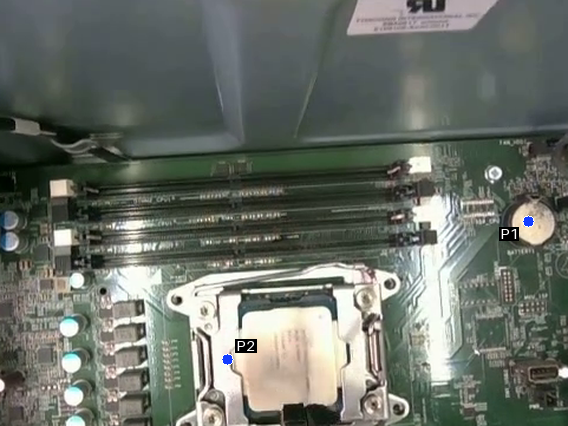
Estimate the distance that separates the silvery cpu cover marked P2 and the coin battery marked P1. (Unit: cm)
Roughly 14.6 cm.
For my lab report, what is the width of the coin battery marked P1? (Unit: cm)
2.3 cm wide.
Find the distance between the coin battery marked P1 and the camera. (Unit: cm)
Roughly 20.8 cm.
